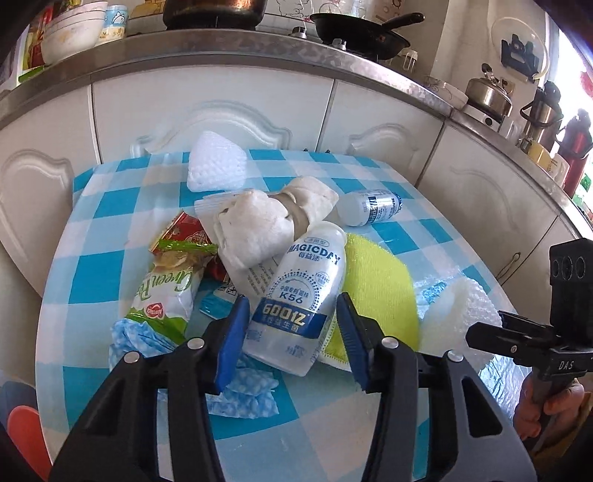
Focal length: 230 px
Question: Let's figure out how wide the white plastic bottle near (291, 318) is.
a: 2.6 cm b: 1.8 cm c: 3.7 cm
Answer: c

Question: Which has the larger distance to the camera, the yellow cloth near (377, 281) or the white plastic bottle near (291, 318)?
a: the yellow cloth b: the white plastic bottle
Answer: a

